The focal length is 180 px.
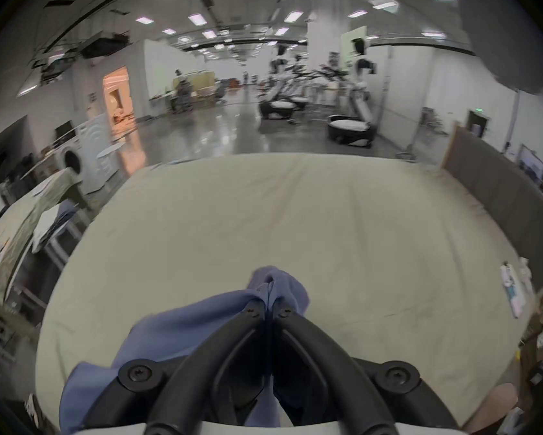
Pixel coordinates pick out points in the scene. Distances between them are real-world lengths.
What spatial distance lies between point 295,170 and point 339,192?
20.2cm

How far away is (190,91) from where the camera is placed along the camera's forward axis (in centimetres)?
464.4

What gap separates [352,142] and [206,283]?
2.57 m

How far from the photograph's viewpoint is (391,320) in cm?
27.2

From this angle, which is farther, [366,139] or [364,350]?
[366,139]

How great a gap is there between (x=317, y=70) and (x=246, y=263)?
9.271ft

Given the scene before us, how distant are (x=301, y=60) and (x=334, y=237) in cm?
524.3

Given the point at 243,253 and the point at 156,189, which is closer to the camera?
the point at 243,253

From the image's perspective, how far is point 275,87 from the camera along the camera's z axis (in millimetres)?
3029

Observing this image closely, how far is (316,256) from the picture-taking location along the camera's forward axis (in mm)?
398

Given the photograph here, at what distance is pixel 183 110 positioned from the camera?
5.08 meters

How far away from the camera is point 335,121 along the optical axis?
2.23 meters

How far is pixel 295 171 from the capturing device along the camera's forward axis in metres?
0.70

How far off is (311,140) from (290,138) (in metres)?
0.31

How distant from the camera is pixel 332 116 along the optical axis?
234.3cm

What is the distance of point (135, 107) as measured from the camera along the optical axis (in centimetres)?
462.4

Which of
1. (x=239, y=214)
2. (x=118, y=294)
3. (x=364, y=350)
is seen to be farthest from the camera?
(x=239, y=214)

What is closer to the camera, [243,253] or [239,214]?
[243,253]

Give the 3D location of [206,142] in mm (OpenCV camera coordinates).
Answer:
(-990, -1151, 2544)

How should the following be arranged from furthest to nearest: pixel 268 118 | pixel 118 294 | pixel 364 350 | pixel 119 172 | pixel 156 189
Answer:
pixel 268 118 > pixel 119 172 > pixel 156 189 > pixel 118 294 > pixel 364 350

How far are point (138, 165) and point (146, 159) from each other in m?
0.20

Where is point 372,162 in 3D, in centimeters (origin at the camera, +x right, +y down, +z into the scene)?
(52.3, -28.9, 83.0)

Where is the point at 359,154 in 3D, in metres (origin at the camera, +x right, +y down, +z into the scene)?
(1.148, -0.829, 2.134)
